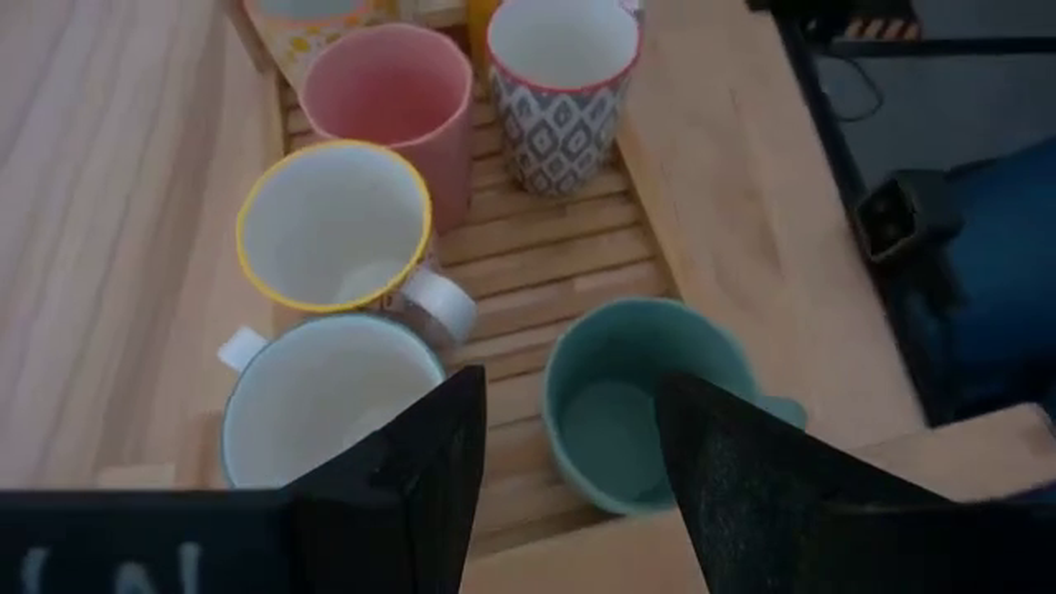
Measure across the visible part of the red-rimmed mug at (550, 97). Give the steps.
Actual size ≈ 7.2 cm
Edges: (492, 97), (622, 97)
Size in pixels = 622 - 492 = 130 px
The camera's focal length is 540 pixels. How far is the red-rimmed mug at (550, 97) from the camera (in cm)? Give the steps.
Distance from the camera = focal length * actual size / size in pixels = 540 * 7.2 / 130 = 29.9 cm
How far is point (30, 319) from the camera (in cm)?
33.0
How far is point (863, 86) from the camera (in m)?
1.514
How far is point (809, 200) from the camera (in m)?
0.380
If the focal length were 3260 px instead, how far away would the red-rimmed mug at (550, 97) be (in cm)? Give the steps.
Distance from the camera = focal length * actual size / size in pixels = 3260 * 7.2 / 130 = 180.6 cm
